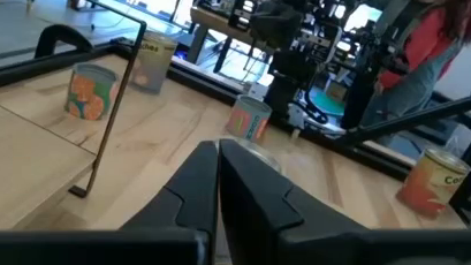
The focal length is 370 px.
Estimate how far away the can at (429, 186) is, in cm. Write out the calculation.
Real size ≈ 10.6 cm
Opposite edges: (414, 210), (451, 154)
Size in pixels = √((451 - 414)² + (210 - 154)²) = 67 px
Depth = focal length × real size / size in pixels = 370 × 10.6 / 67 = 58.5 cm
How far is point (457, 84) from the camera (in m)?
3.444
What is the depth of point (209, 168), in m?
0.084
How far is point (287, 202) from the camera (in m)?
0.068
